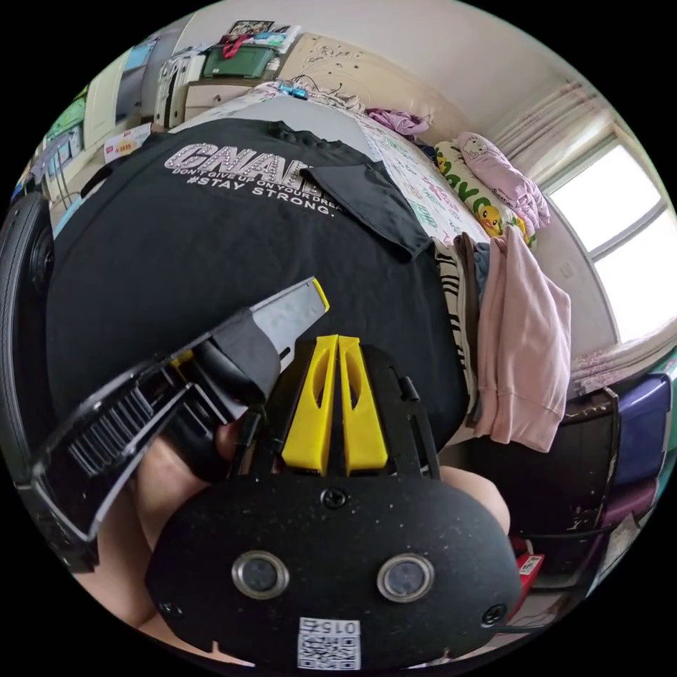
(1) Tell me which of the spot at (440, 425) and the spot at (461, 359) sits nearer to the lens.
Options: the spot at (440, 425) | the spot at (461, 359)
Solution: the spot at (440, 425)
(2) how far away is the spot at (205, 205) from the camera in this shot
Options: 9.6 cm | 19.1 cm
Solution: 19.1 cm
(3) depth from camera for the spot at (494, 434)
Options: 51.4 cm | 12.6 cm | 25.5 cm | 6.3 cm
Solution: 25.5 cm
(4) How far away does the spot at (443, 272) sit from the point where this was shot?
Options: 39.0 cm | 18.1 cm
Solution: 39.0 cm
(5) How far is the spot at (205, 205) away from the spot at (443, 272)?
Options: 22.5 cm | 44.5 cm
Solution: 44.5 cm
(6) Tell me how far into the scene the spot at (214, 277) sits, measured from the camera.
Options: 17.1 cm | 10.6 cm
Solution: 17.1 cm
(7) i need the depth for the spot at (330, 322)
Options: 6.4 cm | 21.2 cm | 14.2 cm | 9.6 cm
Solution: 21.2 cm
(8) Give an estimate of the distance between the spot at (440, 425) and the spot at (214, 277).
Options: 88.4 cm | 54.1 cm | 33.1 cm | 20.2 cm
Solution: 33.1 cm
